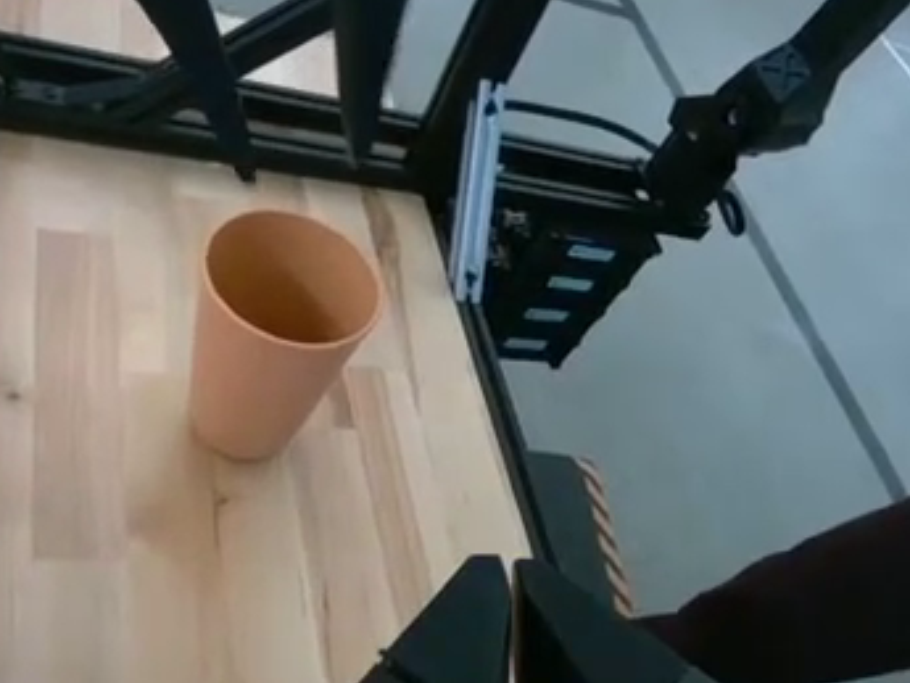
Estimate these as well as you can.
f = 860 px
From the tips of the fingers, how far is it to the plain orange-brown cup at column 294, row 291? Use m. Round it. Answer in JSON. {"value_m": 0.37}
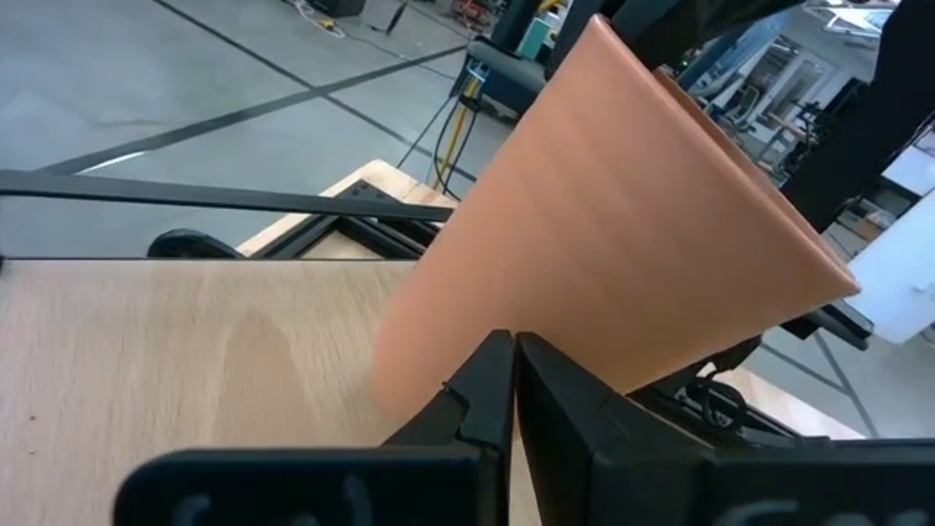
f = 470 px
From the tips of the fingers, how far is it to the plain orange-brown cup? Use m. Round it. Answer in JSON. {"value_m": 0.04}
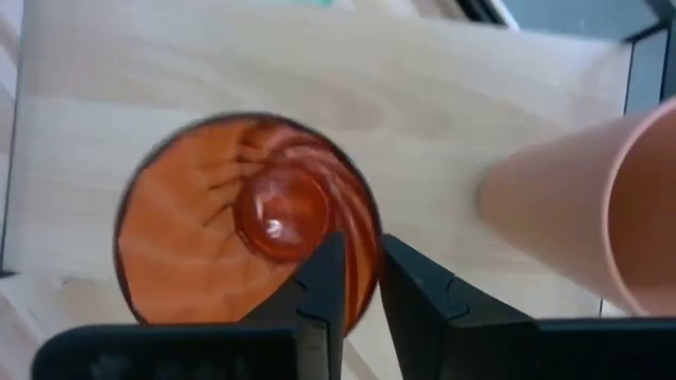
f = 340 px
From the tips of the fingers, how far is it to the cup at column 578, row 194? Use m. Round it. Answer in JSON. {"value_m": 0.08}
